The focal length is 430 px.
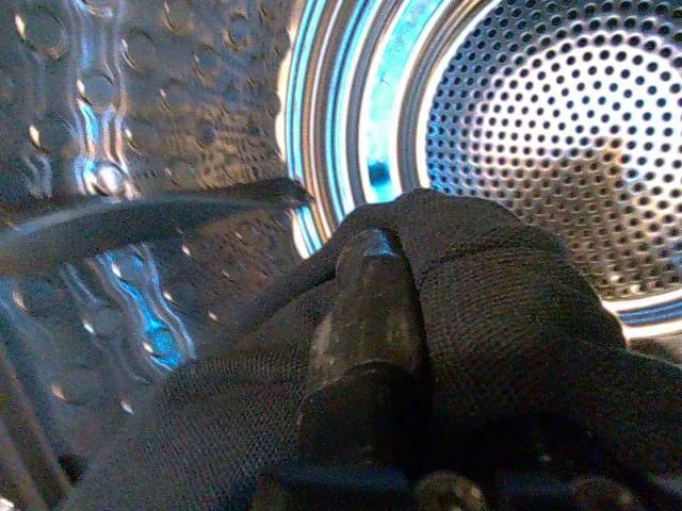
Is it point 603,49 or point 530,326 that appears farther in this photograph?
point 603,49

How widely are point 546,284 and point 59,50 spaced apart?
332 millimetres

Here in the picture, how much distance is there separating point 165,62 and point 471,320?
364 millimetres

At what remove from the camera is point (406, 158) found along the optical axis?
49.2 cm

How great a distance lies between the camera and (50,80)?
28.1 cm

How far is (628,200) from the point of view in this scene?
415mm

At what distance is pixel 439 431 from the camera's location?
60 mm

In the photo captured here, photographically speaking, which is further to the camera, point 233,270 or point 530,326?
point 233,270

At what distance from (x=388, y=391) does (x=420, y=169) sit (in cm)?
45.9

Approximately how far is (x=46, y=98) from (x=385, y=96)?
0.316 meters

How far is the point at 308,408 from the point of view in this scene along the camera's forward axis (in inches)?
2.38

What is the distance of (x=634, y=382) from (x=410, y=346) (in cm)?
3.0

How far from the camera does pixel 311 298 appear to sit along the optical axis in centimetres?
10.1

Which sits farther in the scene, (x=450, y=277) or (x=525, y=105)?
(x=525, y=105)

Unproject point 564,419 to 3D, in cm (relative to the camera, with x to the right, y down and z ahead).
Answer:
(2.9, 2.2, 5.6)

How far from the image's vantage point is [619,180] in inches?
16.34

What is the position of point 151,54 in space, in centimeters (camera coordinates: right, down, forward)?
(-14.6, -15.2, 33.3)

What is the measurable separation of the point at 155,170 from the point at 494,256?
346 millimetres

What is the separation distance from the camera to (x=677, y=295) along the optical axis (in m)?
0.407

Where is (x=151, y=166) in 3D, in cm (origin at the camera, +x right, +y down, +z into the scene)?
(-15.6, -7.0, 35.6)

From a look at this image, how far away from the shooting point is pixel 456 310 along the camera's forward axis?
0.212 feet
